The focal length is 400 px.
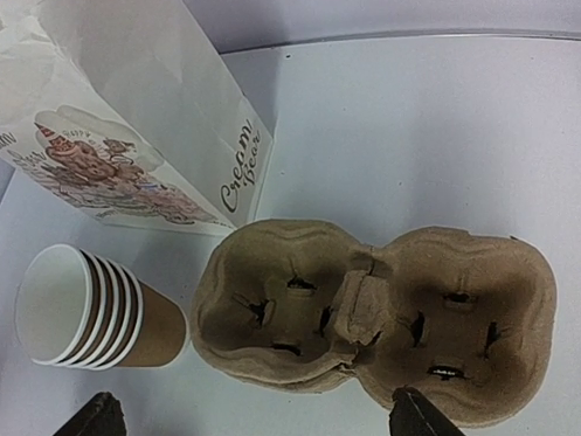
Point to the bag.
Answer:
(91, 83)

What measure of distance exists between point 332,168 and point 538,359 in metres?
0.254

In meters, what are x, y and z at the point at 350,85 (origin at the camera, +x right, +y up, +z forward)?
(0.065, 0.140, 0.410)

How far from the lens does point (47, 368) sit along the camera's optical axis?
1.294ft

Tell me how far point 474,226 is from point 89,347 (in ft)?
0.992

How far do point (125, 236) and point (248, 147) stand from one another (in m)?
0.186

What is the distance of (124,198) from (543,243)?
36.6 cm

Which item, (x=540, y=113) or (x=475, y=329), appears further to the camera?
(x=540, y=113)

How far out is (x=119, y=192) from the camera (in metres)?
0.334

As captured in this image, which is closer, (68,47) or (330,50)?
(68,47)

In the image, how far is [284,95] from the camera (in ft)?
1.432

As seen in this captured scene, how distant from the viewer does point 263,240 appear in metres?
0.264

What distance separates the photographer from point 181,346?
0.336 metres

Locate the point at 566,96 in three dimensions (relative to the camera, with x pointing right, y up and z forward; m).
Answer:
(0.272, 0.116, 0.319)

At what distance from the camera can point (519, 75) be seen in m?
0.346

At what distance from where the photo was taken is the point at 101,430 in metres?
0.077

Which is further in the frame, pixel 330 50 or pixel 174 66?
pixel 330 50

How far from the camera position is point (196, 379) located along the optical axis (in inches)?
13.09
